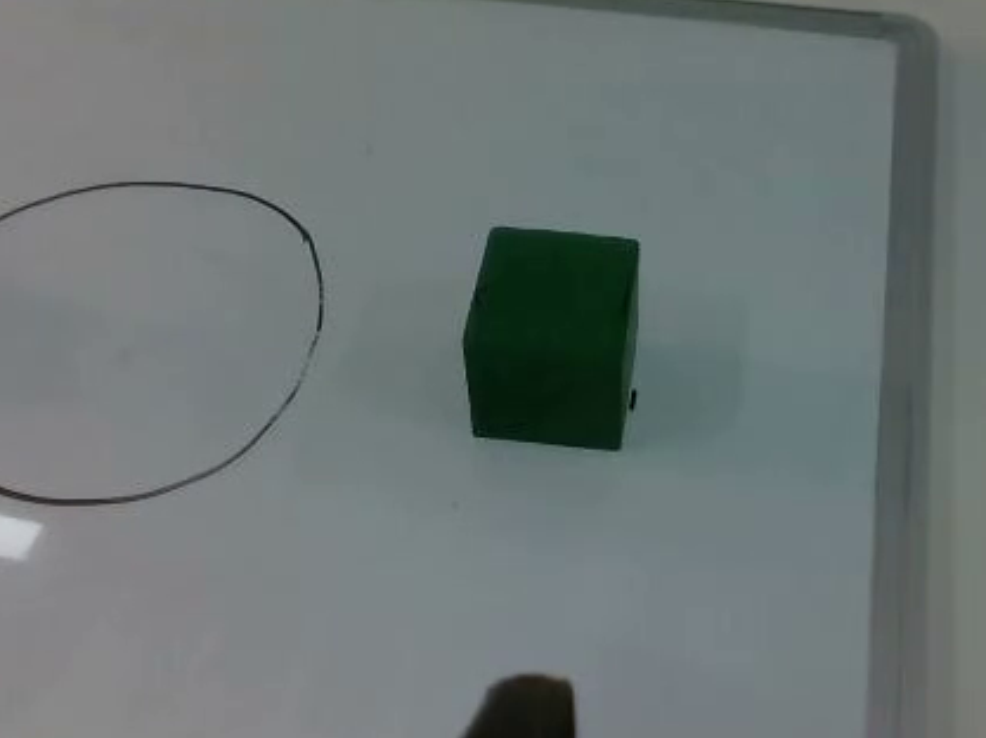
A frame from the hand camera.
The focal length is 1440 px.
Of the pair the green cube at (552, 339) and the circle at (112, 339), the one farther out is the circle.
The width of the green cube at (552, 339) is 5.1cm.
